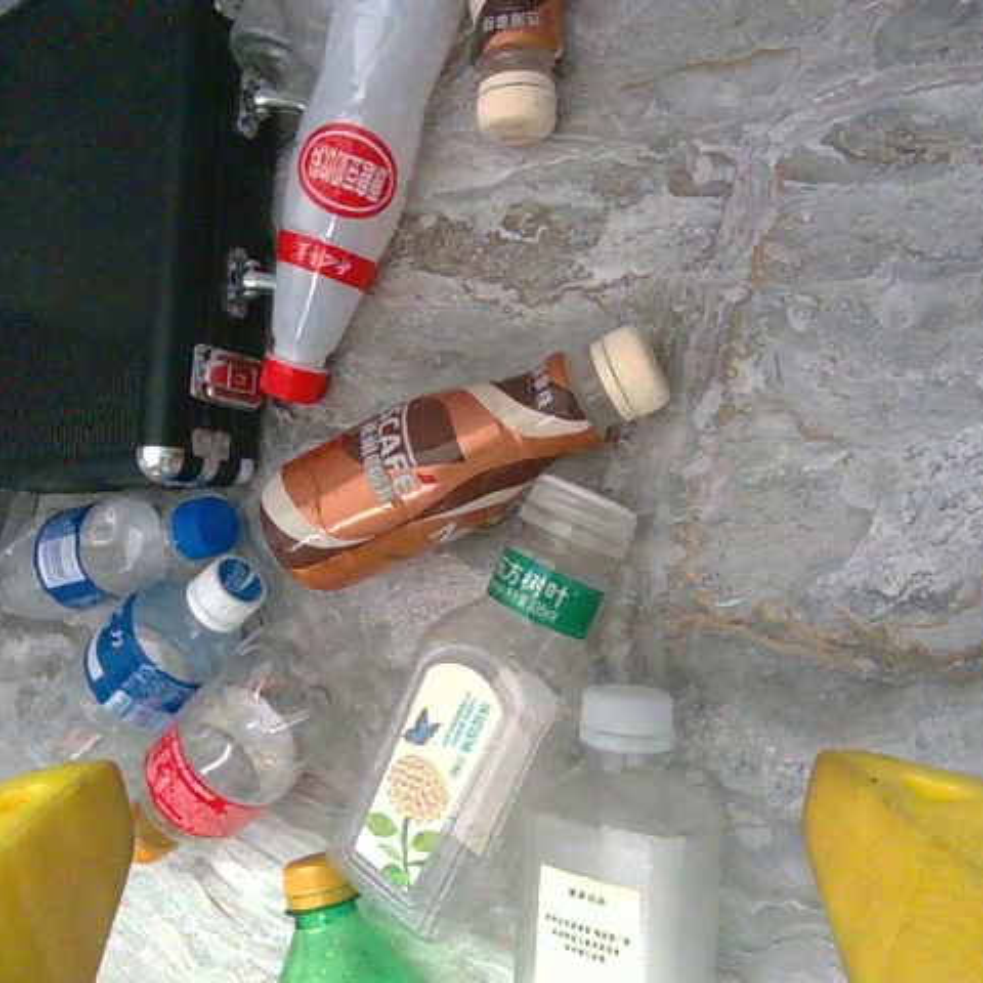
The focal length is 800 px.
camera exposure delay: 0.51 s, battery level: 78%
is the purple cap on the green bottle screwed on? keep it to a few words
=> it's on, but it's yellow-orange, not purple
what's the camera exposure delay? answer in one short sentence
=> the camera exposure delay is 0.51 s.
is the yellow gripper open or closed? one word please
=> open
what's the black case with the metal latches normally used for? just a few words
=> storing and carrying things
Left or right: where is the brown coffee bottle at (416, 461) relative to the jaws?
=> left
